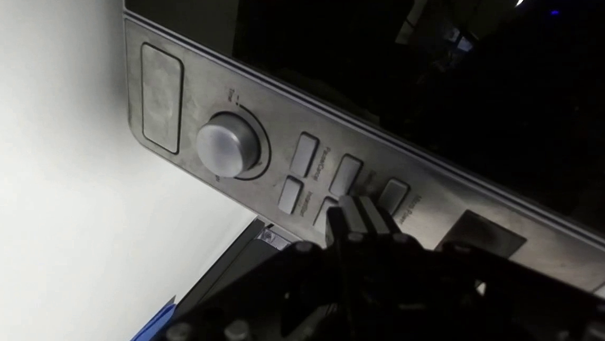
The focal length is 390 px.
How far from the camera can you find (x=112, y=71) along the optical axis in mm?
209

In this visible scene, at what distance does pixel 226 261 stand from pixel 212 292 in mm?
53

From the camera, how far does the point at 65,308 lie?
271mm

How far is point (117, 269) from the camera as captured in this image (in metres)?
0.31

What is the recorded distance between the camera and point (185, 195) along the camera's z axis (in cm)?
35.5

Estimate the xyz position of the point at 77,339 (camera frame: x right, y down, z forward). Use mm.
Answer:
(-181, 136, 305)

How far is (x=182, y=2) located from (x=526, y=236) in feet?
0.55

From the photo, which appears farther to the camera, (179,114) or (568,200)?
(179,114)

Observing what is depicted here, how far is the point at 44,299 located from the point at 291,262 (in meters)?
0.22

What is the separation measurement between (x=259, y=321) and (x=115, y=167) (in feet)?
0.63

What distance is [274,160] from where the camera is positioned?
0.600 feet

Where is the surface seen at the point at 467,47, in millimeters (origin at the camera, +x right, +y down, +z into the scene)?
(52, -39, 125)

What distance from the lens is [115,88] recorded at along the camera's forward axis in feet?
0.71

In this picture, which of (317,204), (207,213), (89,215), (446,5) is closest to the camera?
(446,5)

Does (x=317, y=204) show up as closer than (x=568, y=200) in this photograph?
No

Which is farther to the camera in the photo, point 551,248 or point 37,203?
point 37,203

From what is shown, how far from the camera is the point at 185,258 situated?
1.408ft

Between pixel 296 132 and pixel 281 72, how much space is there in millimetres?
26

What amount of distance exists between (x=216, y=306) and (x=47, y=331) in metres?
0.25

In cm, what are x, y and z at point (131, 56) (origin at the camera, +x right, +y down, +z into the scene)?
(-8.6, -5.7, 19.3)

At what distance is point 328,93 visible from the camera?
15.4 cm

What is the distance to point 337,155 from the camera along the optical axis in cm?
16.6

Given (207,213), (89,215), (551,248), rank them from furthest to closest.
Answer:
(207,213) → (89,215) → (551,248)
